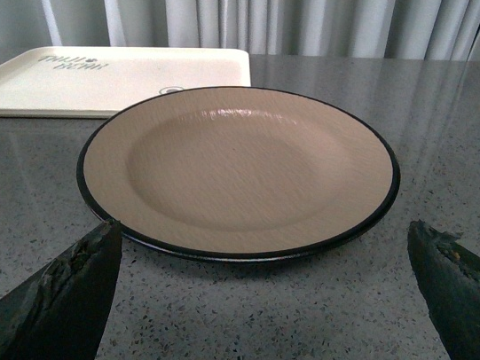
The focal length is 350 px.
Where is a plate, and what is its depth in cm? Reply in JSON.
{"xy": [231, 174], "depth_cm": 28.6}
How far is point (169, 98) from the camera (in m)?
0.327
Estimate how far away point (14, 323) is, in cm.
6.3
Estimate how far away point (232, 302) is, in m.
0.201
